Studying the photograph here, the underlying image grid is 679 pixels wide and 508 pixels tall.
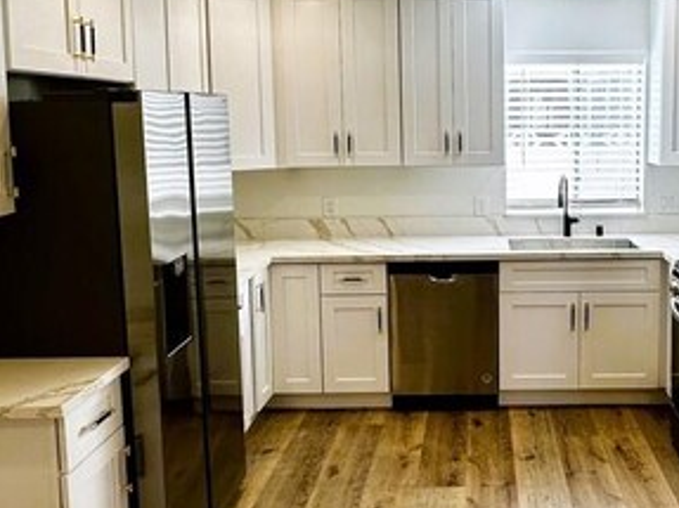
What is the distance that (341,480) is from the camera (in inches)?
150

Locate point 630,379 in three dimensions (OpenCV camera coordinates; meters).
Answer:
(1.59, 0.69, 4.30)

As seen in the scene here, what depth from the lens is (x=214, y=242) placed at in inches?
130

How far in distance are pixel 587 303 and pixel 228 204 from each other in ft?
6.50

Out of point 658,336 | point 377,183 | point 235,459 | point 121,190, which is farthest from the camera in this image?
point 377,183

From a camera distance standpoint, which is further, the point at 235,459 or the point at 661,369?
the point at 661,369

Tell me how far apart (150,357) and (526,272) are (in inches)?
86.1

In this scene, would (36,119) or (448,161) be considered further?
(448,161)

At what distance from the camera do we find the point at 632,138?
4828 millimetres

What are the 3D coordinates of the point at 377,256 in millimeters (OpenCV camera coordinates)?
(215, 11, 4400)

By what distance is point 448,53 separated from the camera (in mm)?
4524

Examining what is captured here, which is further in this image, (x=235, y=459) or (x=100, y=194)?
(x=235, y=459)

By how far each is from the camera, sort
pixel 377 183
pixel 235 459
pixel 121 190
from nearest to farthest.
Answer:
pixel 121 190 → pixel 235 459 → pixel 377 183

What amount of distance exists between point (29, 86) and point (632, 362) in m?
3.14

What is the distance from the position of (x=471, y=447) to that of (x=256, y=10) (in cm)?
258

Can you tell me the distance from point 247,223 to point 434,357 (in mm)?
1460

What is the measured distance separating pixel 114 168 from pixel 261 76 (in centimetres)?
213

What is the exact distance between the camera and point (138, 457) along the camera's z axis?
2837 millimetres

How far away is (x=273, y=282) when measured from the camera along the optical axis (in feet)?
14.9

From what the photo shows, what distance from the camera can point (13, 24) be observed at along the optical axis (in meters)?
2.67

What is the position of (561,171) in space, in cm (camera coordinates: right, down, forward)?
(138, -51, 493)

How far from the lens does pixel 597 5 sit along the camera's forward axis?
186 inches

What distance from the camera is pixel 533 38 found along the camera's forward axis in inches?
189
